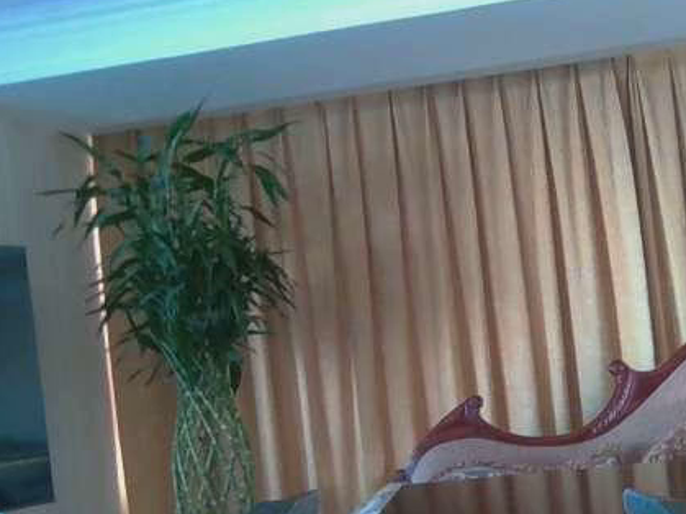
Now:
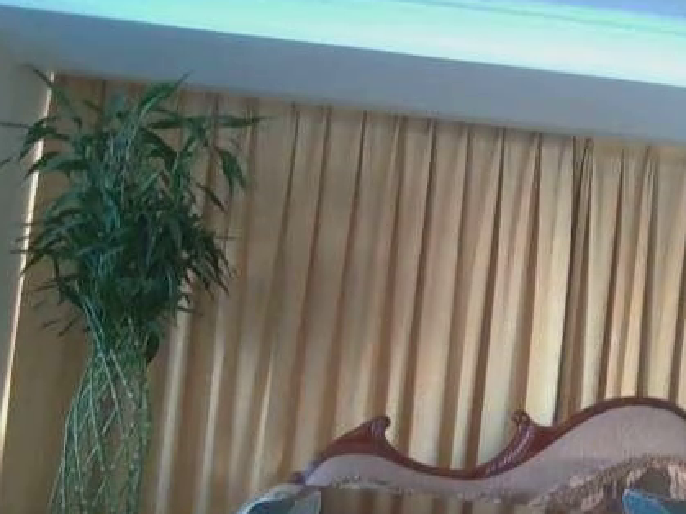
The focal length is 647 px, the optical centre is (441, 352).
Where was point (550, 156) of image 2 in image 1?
[591, 85]
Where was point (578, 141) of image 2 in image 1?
[618, 61]
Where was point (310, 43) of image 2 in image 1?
[314, 32]
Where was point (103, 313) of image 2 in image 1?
[181, 353]
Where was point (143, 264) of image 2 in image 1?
[207, 297]
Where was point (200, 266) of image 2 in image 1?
[262, 285]
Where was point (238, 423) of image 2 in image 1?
[334, 432]
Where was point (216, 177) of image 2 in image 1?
[258, 195]
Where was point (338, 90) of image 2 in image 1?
[355, 76]
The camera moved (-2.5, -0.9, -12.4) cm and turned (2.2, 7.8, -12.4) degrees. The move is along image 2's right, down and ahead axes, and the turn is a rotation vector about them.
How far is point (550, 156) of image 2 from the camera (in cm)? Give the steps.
Same point in image 1: (591, 85)
Lens distortion: small
Corrected for the turn = (591, 85) rotated by (-2.2, -7.8, 12.4) degrees = (548, 148)
Disparity in y = 148 − 156 = -8 px, too small to triangulate
Estimated depth ≈ 324.3 cm
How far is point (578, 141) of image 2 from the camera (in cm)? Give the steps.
Same point in image 1: (618, 61)
Lens distortion: small
Corrected for the turn = (618, 61) rotated by (-2.2, -7.8, 12.4) degrees = (577, 132)
Disparity in y = 132 − 141 = -9 px, too small to triangulate
Estimated depth ≈ 326.5 cm
